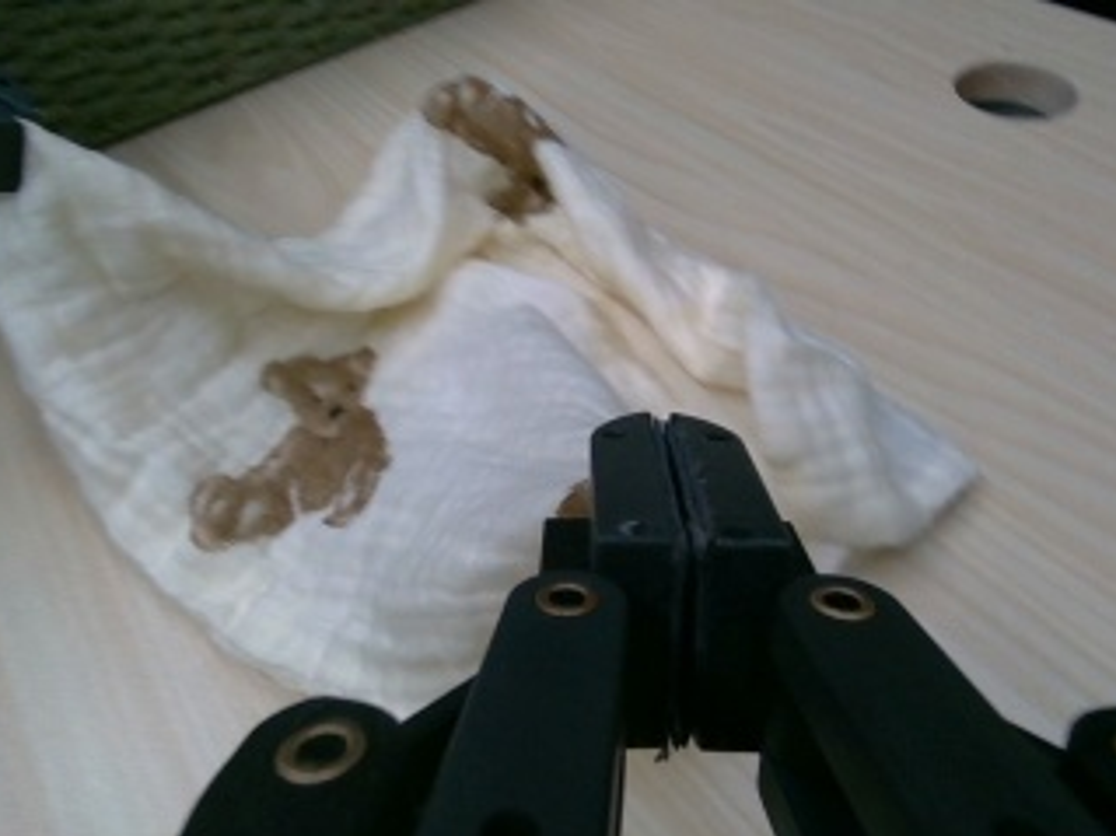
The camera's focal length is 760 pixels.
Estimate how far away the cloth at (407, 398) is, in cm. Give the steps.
Real size ≈ 17.0 cm
Edges: (214, 631), (597, 171)
Size in the image = √((597 − 214)² + (631 − 171)²) = 599 px
Depth = focal length × real size / size in the image = 760 × 17.0 / 599 = 21.6 cm
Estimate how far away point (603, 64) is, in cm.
35.6
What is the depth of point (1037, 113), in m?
0.327
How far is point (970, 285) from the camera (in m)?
0.250
